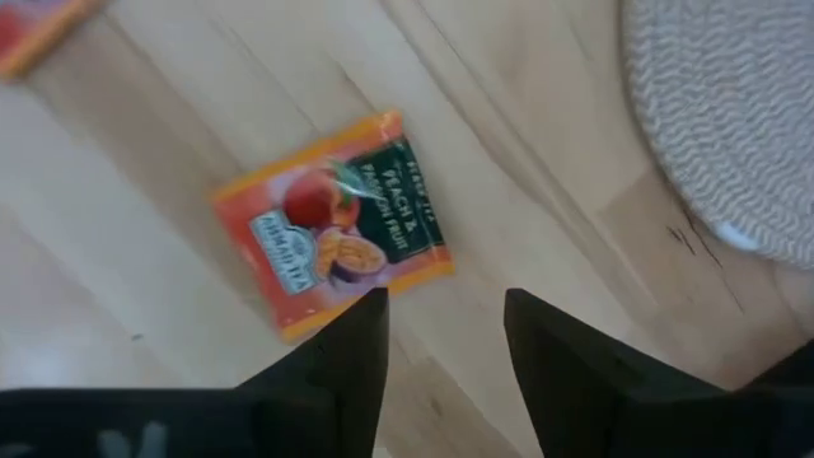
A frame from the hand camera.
From the camera's view, the round pale disc at pixel <738, 116> is located, with respect to the hand, on the right.
The answer for where the orange sachet at pixel <333, 242> is vertically in the image relative to the round pale disc at pixel <738, 116> is down.
To reach the round pale disc at pixel <738, 116>, the orange sachet at pixel <333, 242> would have to move horizontally in the image, toward the right.
